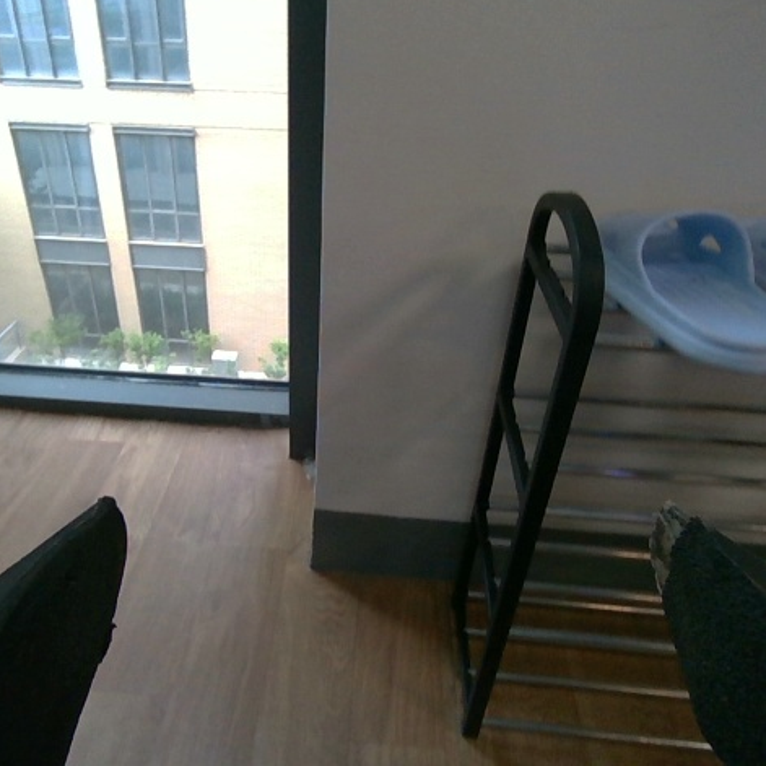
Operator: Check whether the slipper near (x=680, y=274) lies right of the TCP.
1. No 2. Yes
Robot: 2.
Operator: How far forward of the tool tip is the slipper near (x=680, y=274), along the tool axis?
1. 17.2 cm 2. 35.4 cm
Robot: 2.
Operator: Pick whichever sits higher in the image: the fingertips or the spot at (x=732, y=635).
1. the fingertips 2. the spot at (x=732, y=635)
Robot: 1.
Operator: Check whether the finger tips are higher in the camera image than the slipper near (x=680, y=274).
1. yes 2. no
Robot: 2.
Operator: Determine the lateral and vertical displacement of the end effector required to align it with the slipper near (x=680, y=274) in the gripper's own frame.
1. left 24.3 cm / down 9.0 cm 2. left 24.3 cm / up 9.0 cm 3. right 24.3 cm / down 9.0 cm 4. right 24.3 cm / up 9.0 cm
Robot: 3.
